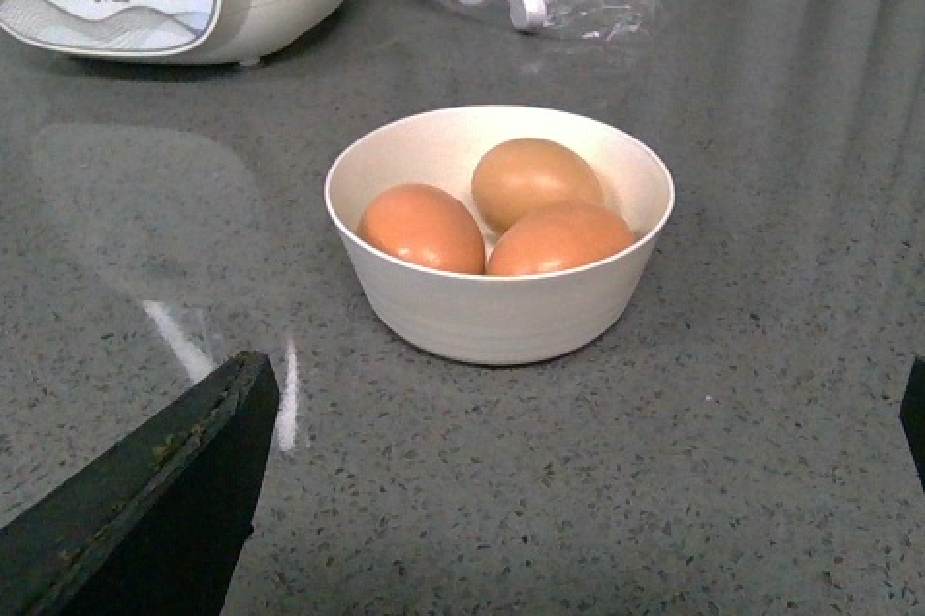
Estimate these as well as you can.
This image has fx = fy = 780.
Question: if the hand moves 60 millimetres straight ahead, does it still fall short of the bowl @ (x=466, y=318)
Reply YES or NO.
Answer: YES.

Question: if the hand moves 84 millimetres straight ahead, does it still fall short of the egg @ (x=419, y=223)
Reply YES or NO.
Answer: YES.

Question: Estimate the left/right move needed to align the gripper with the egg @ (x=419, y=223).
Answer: Just about 39 millimetres to the left.

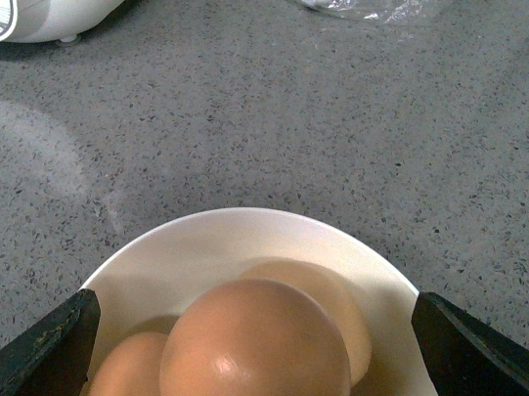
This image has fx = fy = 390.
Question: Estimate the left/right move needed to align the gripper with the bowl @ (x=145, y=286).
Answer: Just about 32 millimetres to the left.

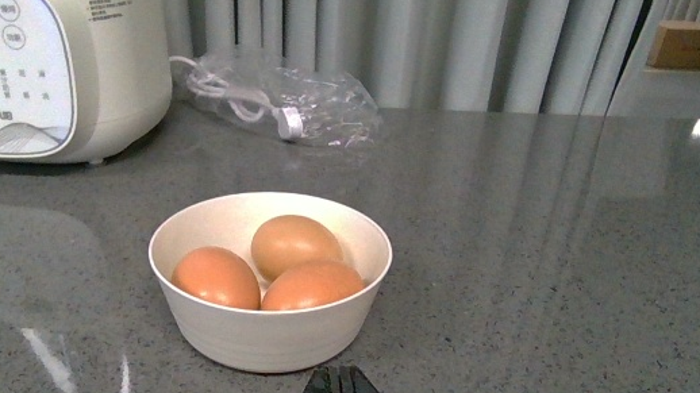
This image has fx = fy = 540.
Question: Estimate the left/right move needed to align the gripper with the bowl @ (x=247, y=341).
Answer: Just about 23 millimetres to the left.

